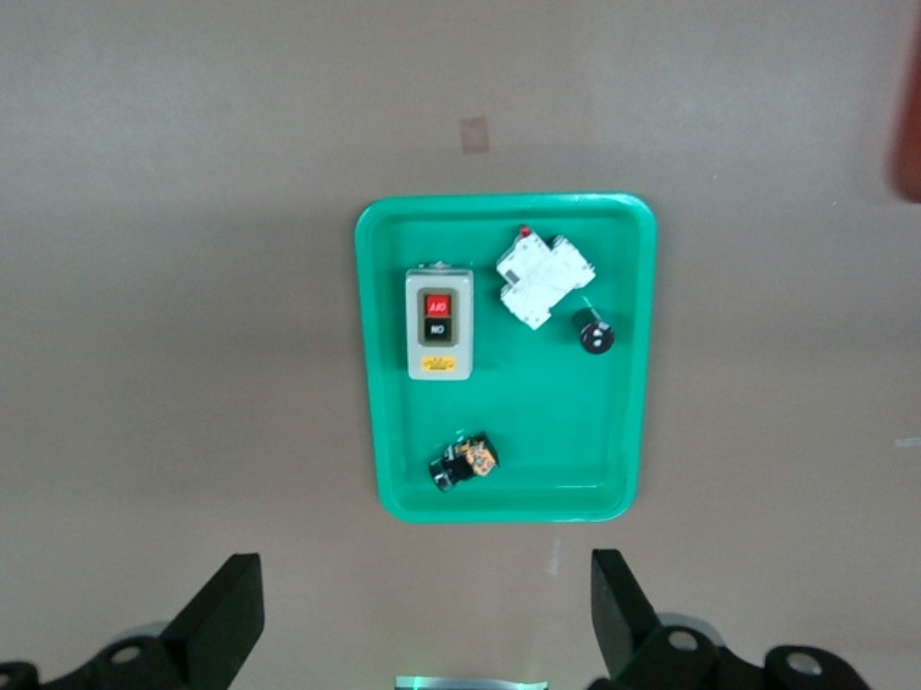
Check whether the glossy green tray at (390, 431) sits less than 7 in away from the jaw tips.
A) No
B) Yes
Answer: A
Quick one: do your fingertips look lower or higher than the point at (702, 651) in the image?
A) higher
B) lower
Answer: A
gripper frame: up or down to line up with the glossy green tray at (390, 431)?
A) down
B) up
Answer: A
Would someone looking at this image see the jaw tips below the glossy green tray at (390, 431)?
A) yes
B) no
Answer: A
